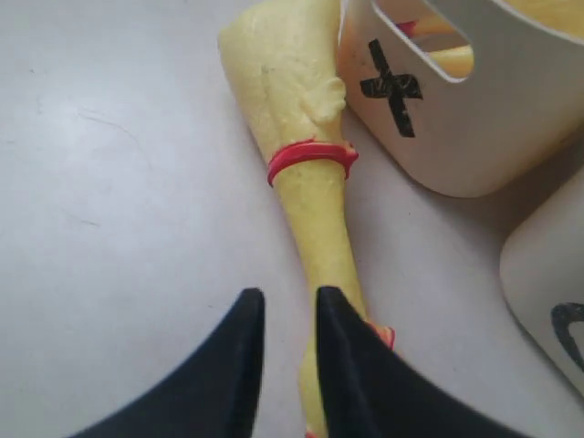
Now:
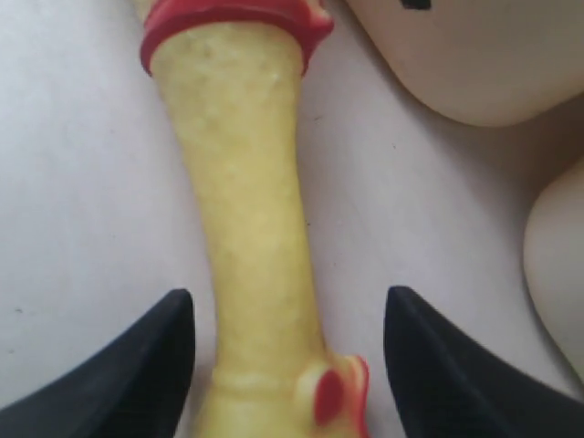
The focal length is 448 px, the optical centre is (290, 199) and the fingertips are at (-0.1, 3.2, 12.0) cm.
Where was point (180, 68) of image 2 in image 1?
[287, 182]
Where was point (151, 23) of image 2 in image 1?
[272, 163]
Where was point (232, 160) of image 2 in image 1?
[312, 221]
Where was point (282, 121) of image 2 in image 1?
[336, 201]
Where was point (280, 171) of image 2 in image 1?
[336, 225]
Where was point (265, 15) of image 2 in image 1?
[324, 155]
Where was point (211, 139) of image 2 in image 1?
[303, 212]
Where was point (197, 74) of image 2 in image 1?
[295, 184]
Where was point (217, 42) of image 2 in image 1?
[303, 169]
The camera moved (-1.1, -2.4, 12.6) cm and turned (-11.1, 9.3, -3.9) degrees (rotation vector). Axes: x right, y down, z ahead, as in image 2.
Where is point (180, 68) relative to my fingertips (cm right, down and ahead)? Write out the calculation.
Same point in image 1: (287, 182)
Lens distortion: small
With the camera's turn undone = (287, 182) rotated by (11.1, -9.3, 3.9) degrees = (217, 90)
Disparity in x = 217 − 180 = 37 px
Pixels from centre = 217 − 290 = -73 px
Depth = (focal length × move right − pixels from centre × move ahead) / disparity = (448 × (-1.1) − (-73) × 12.6) / 37 = (-492.8 − (-919.8)) / 37 = 427 / 37 = 11.5 cm
Right of the camera = (x − centre x) × depth / focal length = (180 − 290) × 11.5 / 448 = -2.8 cm
Down from the camera = (y − centre y) × depth / focal length = (68 − 199) × 11.5 / 448 = -3.4 cm
From the fingertips = (right, down, depth) − fingertips = (-2.8, -3.4, 11.5) − (-0.1, 3.2, 12.0) = (-2.7, -6.6, -0.5) cm
If I closed now, would that point be between the fingertips? no
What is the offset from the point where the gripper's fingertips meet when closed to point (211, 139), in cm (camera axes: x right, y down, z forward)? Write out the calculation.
Same point in image 1: (303, 212)
Lens distortion: small
With the camera's turn undone = (303, 212) rotated by (11.1, -9.3, 3.9) degrees = (232, 122)
Disparity in x = 232 − 211 = 21 px
Pixels from centre = 232 − 290 = -58 px
Depth = (focal length × move right − pixels from centre × move ahead) / disparity = (448 × (-1.1) − (-58) × 12.6) / 21 = (-492.8 − (-730.8)) / 21 = 238 / 21 = 11.3 cm
Right of the camera = (x − centre x) × depth / focal length = (211 − 290) × 11.3 / 448 = -2.0 cm
Down from the camera = (y − centre y) × depth / focal length = (139 − 199) × 11.3 / 448 = -1.5 cm
From the fingertips = (right, down, depth) − fingertips = (-2.0, -1.5, 11.3) − (-0.1, 3.2, 12.0) = (-1.9, -4.7, -0.7) cm
If I closed now, would that point be between the fingertips? no
